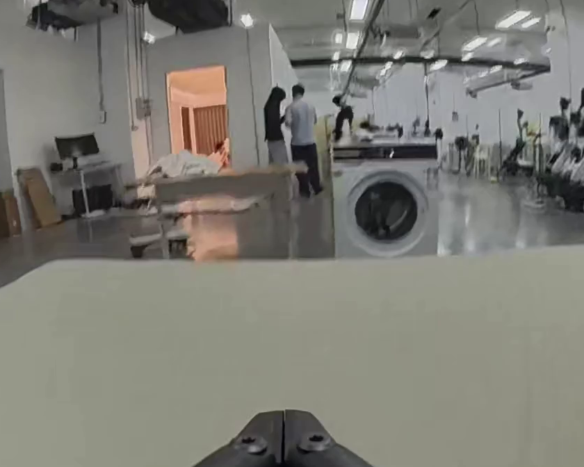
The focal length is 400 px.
So how far away from us is point 355,356 in this picture?

54.0 centimetres.

Estimate how far from the lens point 155,351 is.

Around 56.9 centimetres.

What distance separates point 113,319 from the camera?

Its depth is about 68.4 centimetres.

Seen from the camera, which is farther off, point 502,356 or point 503,465?

Point 502,356 is deeper.

How far off is point 454,74 from whoever took this picture?

Estimated at 722.0 centimetres.

Could you estimate how far point 427,238 is from the camera?

About 212.7 centimetres from the camera.

Distance from point 454,74 to point 155,351?

Best guess: 828.1 centimetres.

